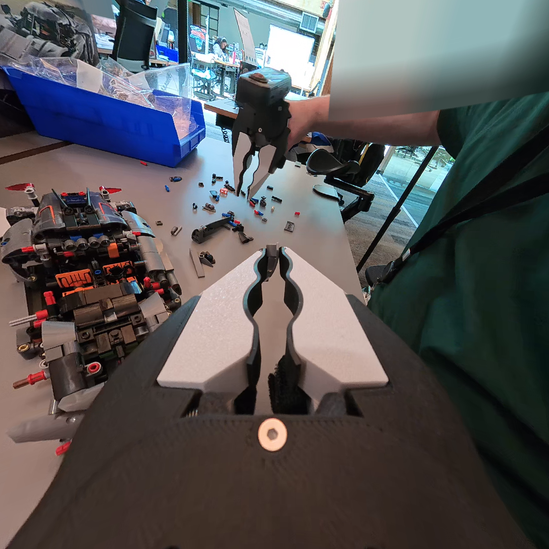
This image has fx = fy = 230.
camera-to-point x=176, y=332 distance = 78 mm
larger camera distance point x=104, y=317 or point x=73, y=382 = point x=104, y=317
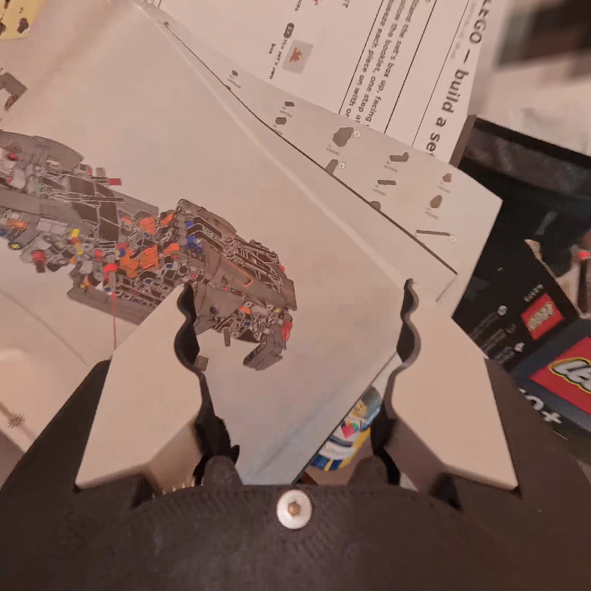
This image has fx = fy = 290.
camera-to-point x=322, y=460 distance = 166 mm
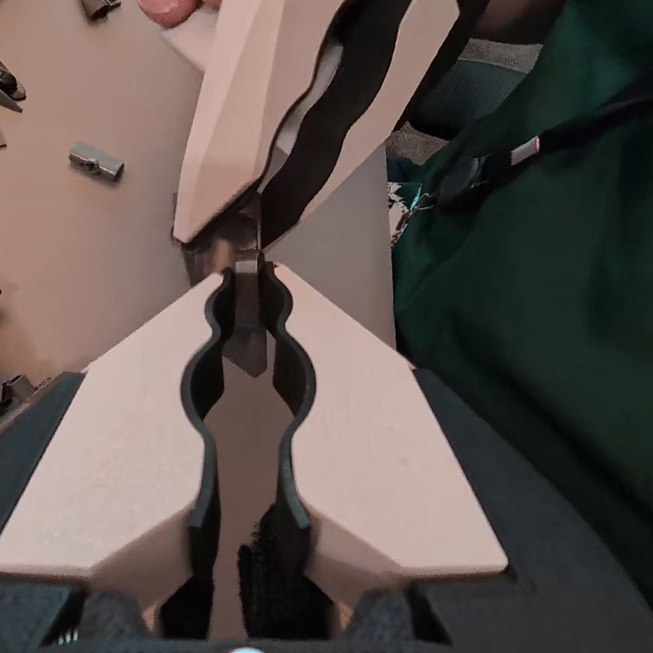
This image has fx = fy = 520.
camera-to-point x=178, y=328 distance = 103 mm
